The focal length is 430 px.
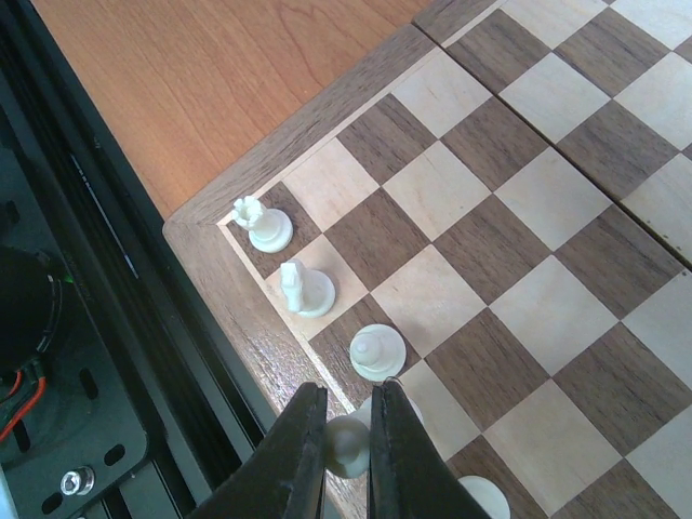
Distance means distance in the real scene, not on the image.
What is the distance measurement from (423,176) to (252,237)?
0.233ft

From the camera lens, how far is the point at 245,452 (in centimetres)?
19.2

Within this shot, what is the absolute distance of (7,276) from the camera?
0.19 m

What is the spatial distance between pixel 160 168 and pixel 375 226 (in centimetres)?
12.8

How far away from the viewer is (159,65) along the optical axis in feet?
0.79

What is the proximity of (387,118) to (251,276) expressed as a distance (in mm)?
86

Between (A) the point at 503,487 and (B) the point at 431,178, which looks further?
(B) the point at 431,178

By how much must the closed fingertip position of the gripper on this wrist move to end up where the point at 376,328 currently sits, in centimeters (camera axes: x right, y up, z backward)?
(1.0, 0.9, -5.4)

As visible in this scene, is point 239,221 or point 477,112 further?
point 477,112

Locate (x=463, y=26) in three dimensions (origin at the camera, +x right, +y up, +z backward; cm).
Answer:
(5.0, 9.9, -17.9)

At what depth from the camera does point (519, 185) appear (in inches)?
6.21

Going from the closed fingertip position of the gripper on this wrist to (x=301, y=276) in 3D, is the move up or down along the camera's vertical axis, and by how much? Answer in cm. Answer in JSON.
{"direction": "up", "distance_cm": 2.8}

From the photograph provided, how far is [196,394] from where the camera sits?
20.2 cm

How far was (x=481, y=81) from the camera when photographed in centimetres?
17.1

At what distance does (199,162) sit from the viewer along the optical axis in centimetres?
21.8

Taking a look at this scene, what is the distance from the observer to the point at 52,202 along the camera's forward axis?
235 millimetres

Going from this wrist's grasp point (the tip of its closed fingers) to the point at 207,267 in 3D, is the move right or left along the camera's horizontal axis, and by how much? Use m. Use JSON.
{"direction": "left", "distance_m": 0.059}

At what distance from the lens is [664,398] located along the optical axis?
13.2cm

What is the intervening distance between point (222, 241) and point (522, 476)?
13.9cm

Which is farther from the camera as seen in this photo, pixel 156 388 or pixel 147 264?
pixel 147 264

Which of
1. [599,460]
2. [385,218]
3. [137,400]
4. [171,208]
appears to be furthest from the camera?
[171,208]

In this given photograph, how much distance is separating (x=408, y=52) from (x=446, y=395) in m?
0.14

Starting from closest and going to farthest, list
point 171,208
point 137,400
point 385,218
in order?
point 385,218, point 137,400, point 171,208

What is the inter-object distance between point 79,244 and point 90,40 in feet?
0.43

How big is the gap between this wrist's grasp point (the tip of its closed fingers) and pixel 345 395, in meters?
0.06

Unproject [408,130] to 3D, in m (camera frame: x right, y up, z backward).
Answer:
(0.025, 0.052, -0.172)

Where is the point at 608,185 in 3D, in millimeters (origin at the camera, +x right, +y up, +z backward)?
(94, 26, -151)
